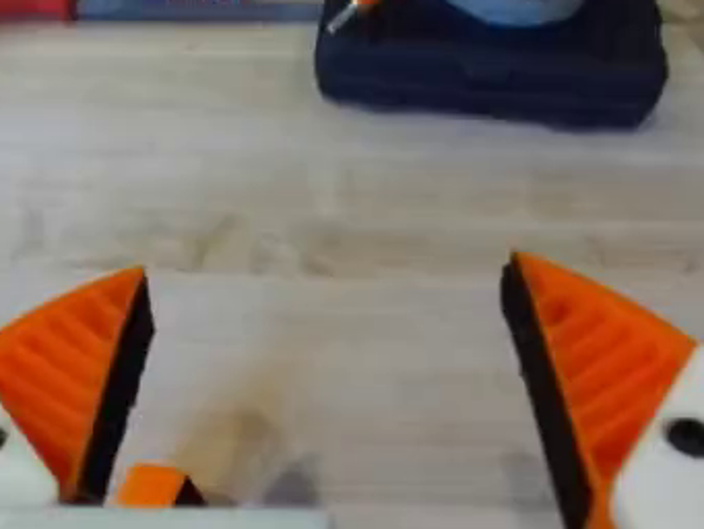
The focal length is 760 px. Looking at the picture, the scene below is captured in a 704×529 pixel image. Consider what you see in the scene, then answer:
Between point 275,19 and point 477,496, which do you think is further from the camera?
point 275,19

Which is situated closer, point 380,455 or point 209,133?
point 380,455

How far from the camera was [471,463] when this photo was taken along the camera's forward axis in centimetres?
42.7

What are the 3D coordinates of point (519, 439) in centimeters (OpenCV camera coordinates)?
(9.4, 9.8, 43.5)

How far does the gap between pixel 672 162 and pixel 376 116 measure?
0.206 meters

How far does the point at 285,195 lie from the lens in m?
0.505

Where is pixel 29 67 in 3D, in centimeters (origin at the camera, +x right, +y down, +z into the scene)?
(-24.2, -14.8, 55.0)

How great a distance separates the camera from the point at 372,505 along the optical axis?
414 millimetres

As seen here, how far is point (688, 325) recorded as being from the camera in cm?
47.4

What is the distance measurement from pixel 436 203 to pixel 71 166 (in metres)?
0.251

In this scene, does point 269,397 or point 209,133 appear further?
point 209,133

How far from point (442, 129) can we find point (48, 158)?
0.907ft

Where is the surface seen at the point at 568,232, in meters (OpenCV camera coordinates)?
(0.141, -0.021, 0.501)

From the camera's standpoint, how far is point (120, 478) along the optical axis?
41.2 cm

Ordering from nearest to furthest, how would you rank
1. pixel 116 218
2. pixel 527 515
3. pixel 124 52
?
pixel 527 515, pixel 116 218, pixel 124 52

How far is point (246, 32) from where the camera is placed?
1.885 feet

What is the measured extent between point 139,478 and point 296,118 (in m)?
0.287

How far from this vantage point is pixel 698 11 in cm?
60.0

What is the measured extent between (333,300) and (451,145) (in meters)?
0.146

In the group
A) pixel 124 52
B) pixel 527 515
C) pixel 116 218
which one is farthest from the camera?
pixel 124 52

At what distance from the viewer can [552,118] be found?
530 millimetres

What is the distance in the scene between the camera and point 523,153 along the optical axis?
20.84 inches

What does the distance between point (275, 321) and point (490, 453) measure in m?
0.146
